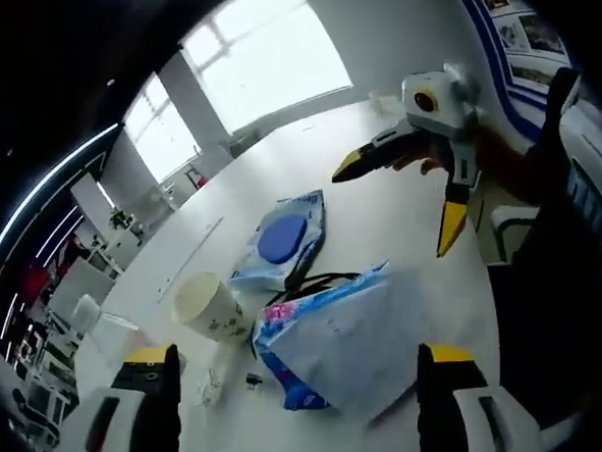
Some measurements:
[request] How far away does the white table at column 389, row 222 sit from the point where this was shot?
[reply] 0.294 m
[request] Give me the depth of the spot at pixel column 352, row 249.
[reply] 0.285 m
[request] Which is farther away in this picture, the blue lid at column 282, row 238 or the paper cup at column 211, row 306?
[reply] the blue lid
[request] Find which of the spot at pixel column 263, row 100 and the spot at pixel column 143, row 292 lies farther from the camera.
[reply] the spot at pixel column 263, row 100
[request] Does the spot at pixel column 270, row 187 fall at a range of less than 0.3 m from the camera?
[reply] no
